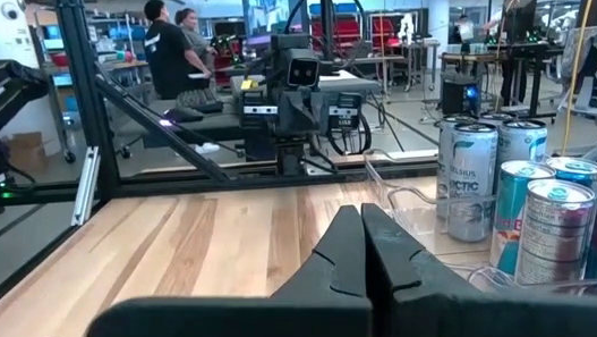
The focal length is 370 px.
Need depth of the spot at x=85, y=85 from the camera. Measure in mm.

677 mm.

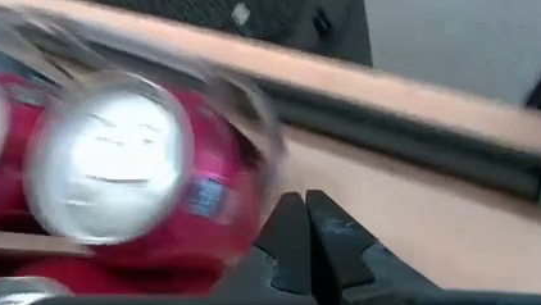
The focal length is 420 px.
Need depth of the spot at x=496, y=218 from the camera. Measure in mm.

204 mm.

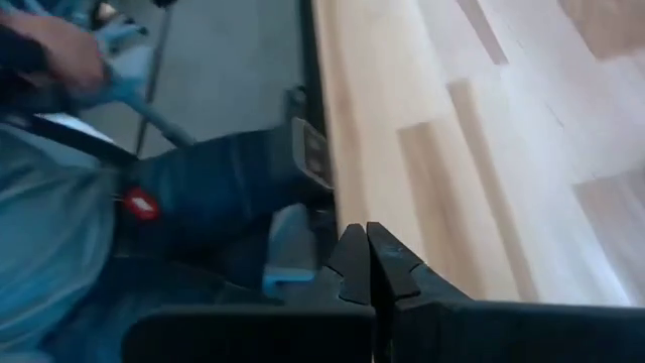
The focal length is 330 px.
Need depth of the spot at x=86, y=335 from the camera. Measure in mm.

446 mm.

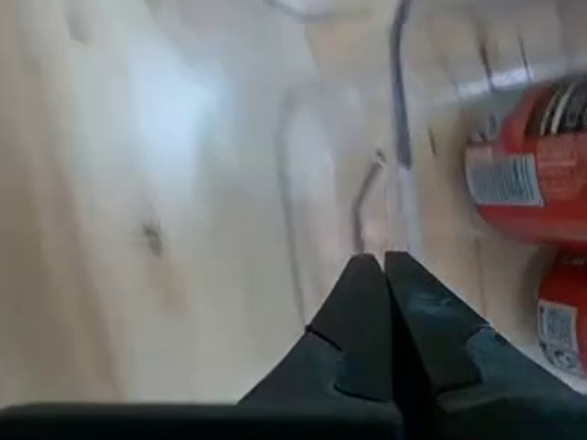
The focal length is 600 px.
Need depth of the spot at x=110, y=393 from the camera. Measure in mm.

201 mm.

